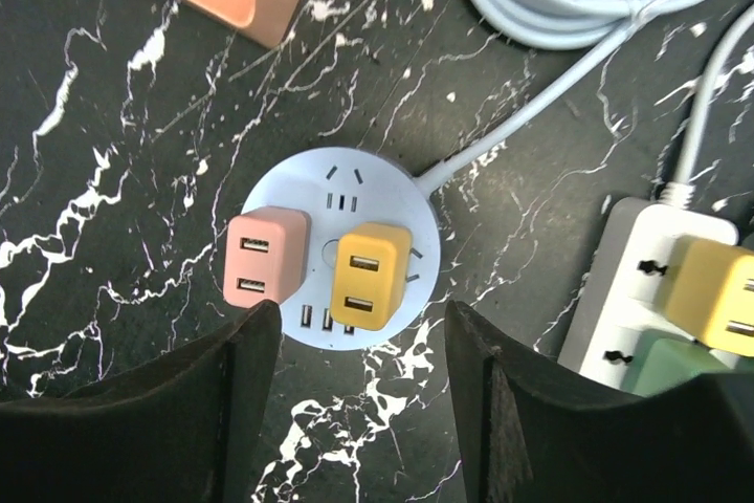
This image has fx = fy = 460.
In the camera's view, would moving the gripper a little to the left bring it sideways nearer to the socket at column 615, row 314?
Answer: no
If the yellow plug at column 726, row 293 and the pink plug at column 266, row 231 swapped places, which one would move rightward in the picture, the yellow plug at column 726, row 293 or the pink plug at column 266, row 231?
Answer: the pink plug
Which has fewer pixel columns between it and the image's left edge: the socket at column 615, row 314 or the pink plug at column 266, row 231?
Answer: the pink plug
